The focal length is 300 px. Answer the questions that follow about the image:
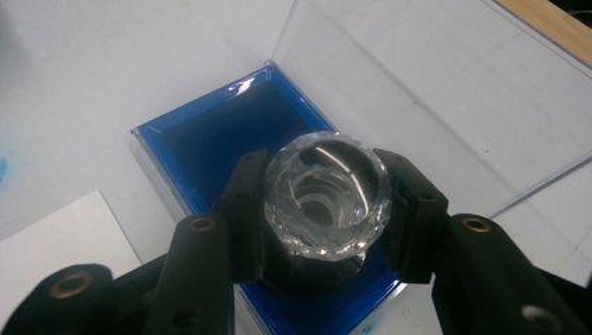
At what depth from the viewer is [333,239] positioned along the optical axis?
8.3 cm

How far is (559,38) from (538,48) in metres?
0.067

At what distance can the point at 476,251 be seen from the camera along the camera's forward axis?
6.2cm

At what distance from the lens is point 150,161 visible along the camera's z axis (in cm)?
15.9

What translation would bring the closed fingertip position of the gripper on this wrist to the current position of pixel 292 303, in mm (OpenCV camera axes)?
(-10, 45, 3)

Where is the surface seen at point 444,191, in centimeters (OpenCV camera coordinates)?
(8.5, 1.4, 17.2)

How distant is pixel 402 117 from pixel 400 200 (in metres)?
0.124

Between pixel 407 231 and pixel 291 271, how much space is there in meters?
0.039

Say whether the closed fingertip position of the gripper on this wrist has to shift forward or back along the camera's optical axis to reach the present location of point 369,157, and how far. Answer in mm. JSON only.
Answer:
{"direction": "back", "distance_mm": 22}

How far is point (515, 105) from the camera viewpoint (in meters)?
0.212

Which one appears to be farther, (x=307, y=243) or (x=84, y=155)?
(x=84, y=155)

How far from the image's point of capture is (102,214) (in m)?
0.144

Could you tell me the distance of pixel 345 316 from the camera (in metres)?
0.123

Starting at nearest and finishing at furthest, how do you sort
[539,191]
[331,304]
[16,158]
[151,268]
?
[151,268]
[331,304]
[16,158]
[539,191]

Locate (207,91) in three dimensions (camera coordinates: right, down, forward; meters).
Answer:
(-0.053, -0.046, 0.184)

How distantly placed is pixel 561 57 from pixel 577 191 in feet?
0.415

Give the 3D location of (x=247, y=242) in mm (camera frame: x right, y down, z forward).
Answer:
(-12, 19, 79)

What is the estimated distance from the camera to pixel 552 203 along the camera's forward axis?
0.178 metres

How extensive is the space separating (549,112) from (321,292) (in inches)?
8.41

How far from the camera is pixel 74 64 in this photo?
18.2 cm

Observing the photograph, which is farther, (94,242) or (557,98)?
(557,98)

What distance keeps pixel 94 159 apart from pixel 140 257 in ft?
0.194

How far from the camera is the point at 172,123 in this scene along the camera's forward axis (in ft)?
0.504

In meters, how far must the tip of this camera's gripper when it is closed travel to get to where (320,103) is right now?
0.091

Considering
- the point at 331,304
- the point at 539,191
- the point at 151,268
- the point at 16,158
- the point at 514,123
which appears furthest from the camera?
the point at 514,123

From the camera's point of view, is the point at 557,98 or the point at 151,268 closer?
the point at 151,268

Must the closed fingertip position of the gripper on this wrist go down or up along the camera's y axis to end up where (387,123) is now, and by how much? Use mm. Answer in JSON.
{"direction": "up", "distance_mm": 34}
